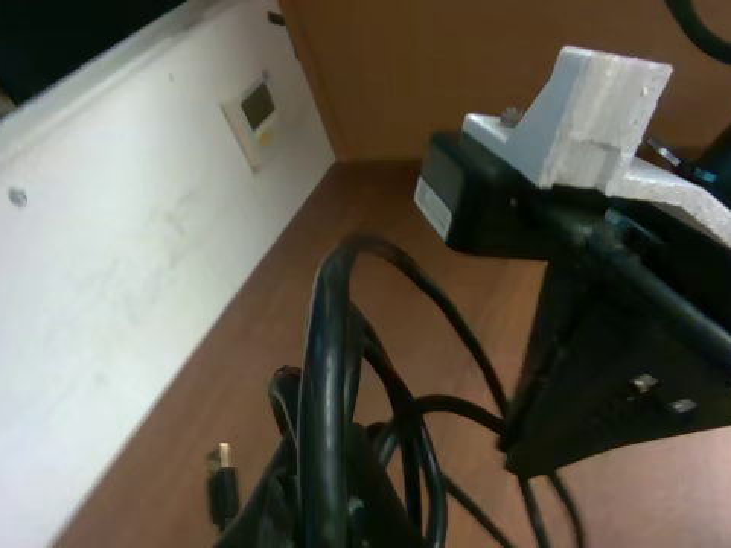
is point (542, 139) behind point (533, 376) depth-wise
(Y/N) N.
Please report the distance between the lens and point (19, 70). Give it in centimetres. 121.8
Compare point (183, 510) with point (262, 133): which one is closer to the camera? point (183, 510)
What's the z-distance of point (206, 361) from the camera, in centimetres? 72.5
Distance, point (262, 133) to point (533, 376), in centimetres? 75.7
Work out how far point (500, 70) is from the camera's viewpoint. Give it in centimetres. 81.0
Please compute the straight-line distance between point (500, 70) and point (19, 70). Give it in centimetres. 120.3
